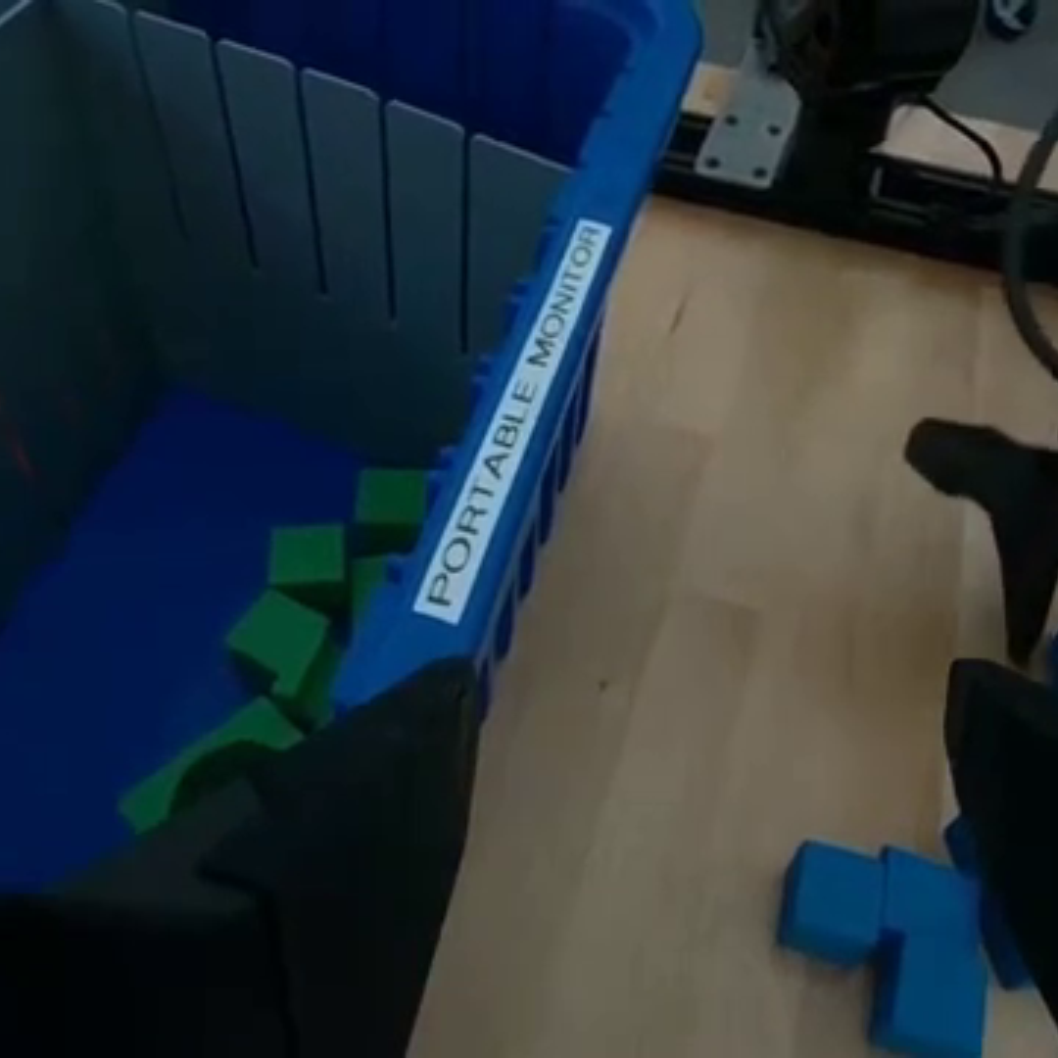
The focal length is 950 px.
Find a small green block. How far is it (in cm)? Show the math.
Location: (307, 545)
Edge pixels: (268, 573), (345, 573)
Size in pixels = 345 − 268 = 77 px
Physical size ≈ 3.0 cm
Depth = focal length × physical size ÷ size in pixels = 950 × 3.0 ÷ 77 = 37.0 cm
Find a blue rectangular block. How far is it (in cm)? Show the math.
Location: (836, 877)
Edge pixels: (819, 956), (848, 851)
Size in pixels = √((848 − 819)² + (956 − 851)²) = 109 px
Physical size ≈ 3.7 cm
Depth = focal length × physical size ÷ size in pixels = 950 × 3.7 ÷ 109 = 32.2 cm
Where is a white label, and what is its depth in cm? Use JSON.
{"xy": [456, 562], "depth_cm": 19.4}
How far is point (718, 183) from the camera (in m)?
0.596
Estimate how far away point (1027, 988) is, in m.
0.341
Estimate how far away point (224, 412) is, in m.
0.461
